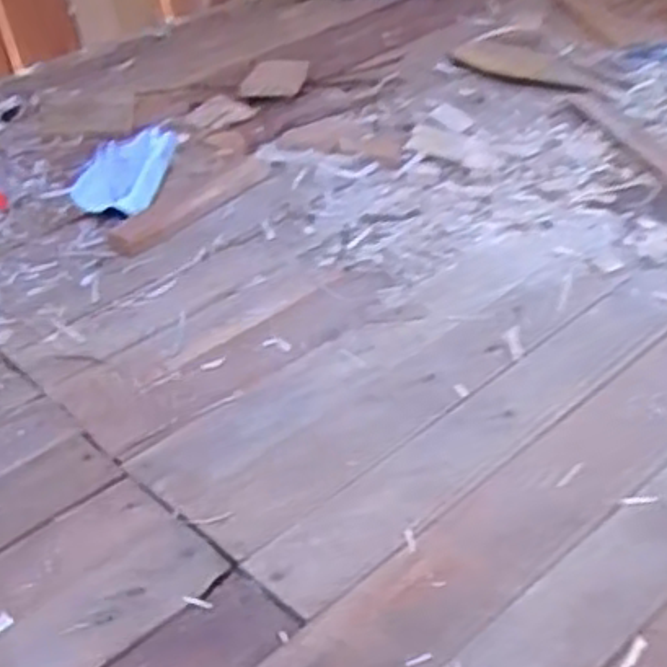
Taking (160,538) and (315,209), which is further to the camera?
(315,209)

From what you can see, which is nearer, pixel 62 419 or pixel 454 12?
pixel 62 419

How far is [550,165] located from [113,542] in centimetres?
85.3

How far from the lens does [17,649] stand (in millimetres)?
787

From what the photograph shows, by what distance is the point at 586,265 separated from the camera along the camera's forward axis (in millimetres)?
1224

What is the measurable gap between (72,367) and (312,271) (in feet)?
1.104

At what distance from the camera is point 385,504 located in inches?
36.34

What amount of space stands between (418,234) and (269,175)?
264mm

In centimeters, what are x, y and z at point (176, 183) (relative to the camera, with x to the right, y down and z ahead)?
(-23.3, -22.2, 142.7)

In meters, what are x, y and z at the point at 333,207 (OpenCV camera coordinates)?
(-0.002, -0.175, 1.363)

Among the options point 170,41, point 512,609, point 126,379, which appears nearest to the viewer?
point 512,609

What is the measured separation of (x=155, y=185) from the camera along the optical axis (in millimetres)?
1423

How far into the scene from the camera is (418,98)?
161.8 cm

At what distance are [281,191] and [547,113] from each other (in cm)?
45.8

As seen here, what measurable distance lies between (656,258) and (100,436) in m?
0.711

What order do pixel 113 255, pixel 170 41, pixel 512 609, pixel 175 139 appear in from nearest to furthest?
pixel 512 609
pixel 113 255
pixel 175 139
pixel 170 41

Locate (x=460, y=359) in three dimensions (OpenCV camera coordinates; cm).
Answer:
(14.1, 3.0, 109.7)

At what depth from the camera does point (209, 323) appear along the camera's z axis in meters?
1.167

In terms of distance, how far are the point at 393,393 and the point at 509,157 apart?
525 millimetres

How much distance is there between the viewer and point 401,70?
1.710 meters

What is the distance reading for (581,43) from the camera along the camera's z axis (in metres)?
1.769

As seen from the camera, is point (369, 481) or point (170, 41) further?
point (170, 41)

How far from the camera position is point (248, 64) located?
1.780m
